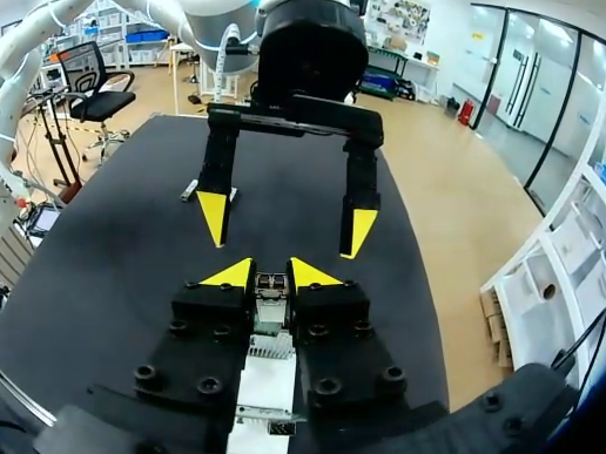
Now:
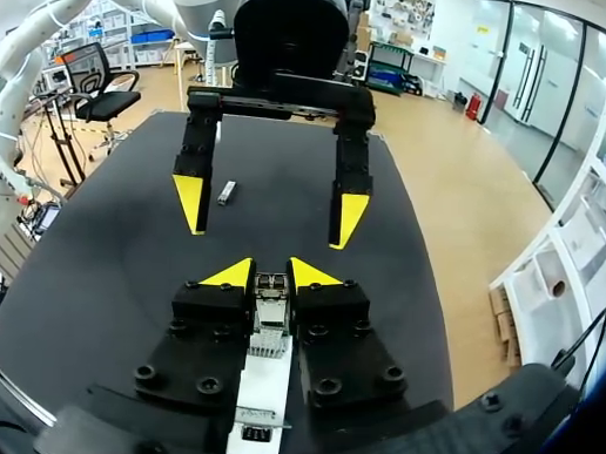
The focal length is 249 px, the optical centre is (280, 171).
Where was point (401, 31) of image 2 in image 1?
[395, 35]
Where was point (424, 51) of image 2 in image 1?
[418, 56]
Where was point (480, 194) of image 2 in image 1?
[472, 198]
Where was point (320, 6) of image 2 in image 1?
[343, 37]
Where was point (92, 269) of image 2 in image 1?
[95, 274]
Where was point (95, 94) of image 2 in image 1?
[90, 93]
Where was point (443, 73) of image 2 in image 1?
[436, 78]
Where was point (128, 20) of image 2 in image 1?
[123, 19]
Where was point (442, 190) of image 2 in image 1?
[434, 194]
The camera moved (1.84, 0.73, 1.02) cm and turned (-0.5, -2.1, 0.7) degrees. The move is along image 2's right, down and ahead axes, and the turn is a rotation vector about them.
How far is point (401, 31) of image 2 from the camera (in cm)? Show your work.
Match in image 1: (395, 35)
Lens distortion: too large to triangulate
Estimated depth ≈ 299.9 cm
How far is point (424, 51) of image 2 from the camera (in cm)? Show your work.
Match in image 1: (418, 56)
Lens distortion: too large to triangulate
Estimated depth ≈ 311.3 cm
